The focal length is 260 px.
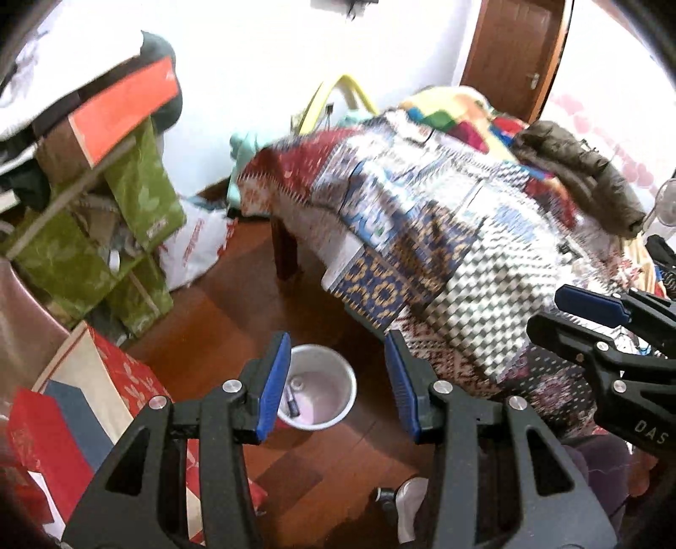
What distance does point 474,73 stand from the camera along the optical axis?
1.959m

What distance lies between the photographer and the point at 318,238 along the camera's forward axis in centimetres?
52.2

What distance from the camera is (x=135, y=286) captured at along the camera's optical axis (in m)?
0.578

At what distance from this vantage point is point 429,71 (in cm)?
173.7

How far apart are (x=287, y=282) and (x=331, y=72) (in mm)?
1133

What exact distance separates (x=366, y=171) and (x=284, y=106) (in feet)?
3.129

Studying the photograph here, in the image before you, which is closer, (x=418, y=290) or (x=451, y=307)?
(x=451, y=307)

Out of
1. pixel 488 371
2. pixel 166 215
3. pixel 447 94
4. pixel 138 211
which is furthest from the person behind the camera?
pixel 447 94

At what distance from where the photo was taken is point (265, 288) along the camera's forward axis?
0.857 meters

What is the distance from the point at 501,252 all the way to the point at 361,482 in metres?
0.651

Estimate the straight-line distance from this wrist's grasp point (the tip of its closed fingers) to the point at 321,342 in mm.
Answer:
660

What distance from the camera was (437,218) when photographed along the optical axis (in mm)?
422

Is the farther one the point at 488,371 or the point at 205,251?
the point at 205,251

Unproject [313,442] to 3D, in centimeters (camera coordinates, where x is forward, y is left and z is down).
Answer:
(58.3, 6.6, 45.4)

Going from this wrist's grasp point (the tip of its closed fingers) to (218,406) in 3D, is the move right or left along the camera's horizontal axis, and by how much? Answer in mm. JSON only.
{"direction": "left", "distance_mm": 37}

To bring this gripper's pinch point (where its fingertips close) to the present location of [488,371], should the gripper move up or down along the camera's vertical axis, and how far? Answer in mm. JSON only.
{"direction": "down", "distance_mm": 142}

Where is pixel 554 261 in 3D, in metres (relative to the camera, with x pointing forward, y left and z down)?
(0.405, -0.456, -0.023)

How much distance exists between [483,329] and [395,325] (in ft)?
0.528

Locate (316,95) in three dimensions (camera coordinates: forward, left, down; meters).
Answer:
(1.100, 0.113, -0.900)

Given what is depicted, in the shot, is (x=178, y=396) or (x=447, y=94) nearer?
(x=178, y=396)

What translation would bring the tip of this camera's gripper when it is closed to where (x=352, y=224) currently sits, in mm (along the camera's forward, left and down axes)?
(286, -24, -112)

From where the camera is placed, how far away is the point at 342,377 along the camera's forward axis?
0.559 metres

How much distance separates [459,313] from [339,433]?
46.8 cm

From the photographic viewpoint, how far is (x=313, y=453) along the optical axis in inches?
22.21

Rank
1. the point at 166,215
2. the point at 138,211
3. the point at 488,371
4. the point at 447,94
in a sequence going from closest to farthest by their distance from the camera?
the point at 488,371 → the point at 138,211 → the point at 166,215 → the point at 447,94

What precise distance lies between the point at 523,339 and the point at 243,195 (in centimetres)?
67.4

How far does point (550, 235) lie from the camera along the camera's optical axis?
0.459 metres
